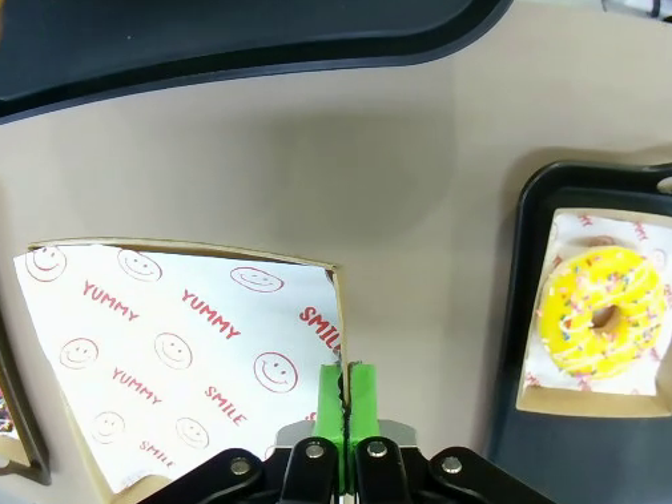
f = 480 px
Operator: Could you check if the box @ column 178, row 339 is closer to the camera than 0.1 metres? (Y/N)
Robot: N
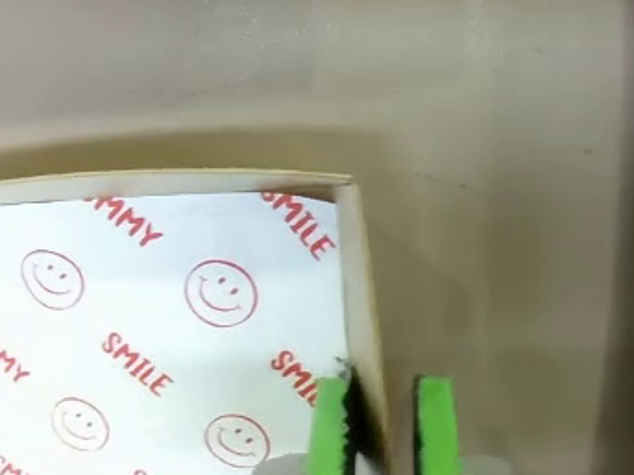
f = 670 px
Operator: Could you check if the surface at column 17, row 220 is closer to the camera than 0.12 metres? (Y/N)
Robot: N
